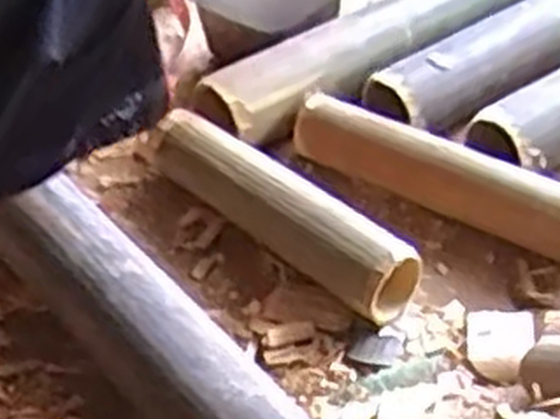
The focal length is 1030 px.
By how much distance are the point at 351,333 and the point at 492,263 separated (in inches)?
4.67

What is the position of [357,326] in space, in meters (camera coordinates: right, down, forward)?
(0.050, 0.076, 0.668)

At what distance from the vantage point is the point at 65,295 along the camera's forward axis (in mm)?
644

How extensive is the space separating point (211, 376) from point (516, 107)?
309 millimetres

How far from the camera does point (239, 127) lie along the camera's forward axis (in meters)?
0.771

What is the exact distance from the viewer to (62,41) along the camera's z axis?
45.6 cm

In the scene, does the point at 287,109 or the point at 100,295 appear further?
the point at 287,109

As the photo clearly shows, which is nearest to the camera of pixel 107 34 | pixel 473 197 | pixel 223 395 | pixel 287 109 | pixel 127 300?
pixel 107 34

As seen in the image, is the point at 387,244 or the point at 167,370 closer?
the point at 167,370

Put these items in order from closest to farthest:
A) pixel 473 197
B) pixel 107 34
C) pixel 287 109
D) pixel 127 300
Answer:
pixel 107 34
pixel 127 300
pixel 473 197
pixel 287 109

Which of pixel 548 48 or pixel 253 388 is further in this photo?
pixel 548 48

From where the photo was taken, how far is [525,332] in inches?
25.18

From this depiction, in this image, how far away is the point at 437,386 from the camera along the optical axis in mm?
627

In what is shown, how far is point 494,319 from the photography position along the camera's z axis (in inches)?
25.93

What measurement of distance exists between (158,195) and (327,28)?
18.5 cm

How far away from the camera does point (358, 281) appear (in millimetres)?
646

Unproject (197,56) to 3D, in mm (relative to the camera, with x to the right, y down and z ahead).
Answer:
(-65, -125, 894)

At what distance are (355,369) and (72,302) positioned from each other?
17.2 centimetres

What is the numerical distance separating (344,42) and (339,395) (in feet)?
1.008

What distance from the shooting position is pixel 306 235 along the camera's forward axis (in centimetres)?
67.5

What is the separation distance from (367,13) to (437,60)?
8.9 cm

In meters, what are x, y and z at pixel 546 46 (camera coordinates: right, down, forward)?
(0.216, -0.134, 0.833)

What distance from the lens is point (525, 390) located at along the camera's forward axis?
24.03 inches
